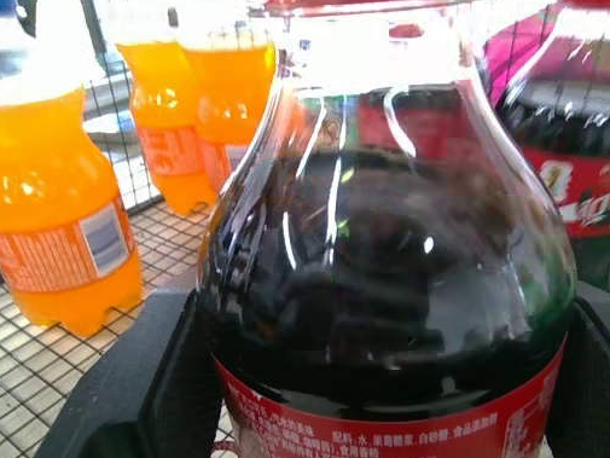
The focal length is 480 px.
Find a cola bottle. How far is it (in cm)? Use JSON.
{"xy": [350, 413], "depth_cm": 5.7}
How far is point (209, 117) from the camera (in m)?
0.274
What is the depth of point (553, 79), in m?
0.169
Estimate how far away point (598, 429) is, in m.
0.068
